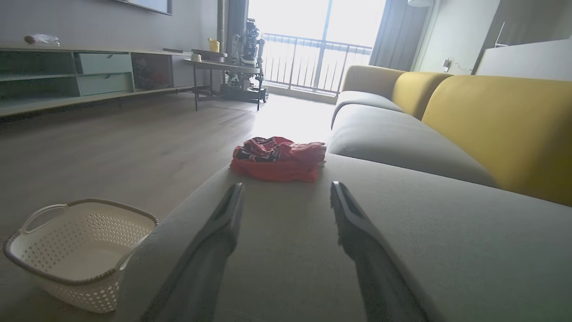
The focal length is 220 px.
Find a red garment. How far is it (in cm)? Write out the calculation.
Location: (271, 159)
Endpoints: (233, 154), (318, 164)
Apparent span = sqrt((318 - 233)^2 + (164 - 154)^2) = 86 px
Real span: about 17.5 cm
Depth = focal length * real span / apparent span = 220 * 17.5 / 86 = 44.8 cm
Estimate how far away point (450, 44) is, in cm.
195.8
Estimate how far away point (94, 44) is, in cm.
174.1
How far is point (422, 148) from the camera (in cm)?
78.8
